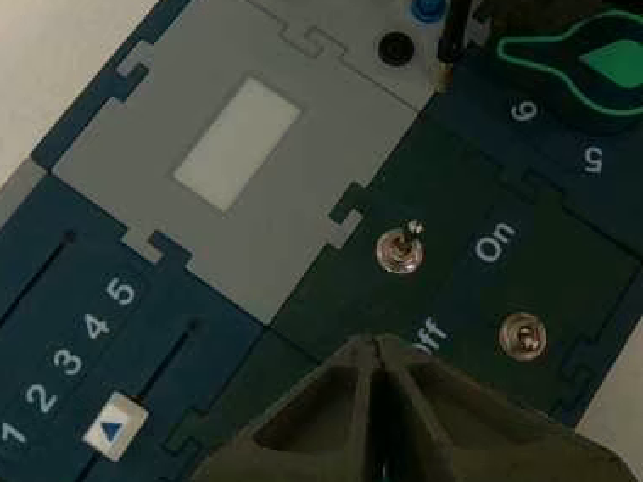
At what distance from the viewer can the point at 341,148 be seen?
10.93 inches

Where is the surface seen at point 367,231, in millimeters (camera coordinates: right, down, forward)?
(17, -3, 271)

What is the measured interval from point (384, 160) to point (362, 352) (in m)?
0.160

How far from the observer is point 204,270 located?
0.267 meters

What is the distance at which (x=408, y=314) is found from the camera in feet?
0.869

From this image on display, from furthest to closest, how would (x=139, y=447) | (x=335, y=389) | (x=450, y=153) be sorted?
(x=450, y=153), (x=139, y=447), (x=335, y=389)

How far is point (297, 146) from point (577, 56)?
0.353 ft

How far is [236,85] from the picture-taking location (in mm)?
282

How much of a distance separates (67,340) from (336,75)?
0.139 meters

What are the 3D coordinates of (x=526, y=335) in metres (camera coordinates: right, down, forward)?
(0.074, 0.034, 0.264)

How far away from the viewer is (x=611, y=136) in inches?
11.04

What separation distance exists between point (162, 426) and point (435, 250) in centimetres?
11.5

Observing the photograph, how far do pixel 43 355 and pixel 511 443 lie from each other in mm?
208

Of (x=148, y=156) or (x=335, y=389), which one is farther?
(x=148, y=156)

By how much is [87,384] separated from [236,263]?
6.7 cm

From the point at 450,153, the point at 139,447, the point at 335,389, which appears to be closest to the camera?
the point at 335,389

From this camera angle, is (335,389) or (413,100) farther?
(413,100)

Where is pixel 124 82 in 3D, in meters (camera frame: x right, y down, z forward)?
(-0.075, -0.061, 0.281)

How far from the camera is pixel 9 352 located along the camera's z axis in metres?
0.258

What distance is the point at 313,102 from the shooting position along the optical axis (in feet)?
0.922

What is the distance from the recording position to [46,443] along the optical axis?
25.2 cm

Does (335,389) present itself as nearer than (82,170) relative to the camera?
Yes

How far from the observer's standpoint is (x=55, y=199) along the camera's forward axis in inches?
10.62
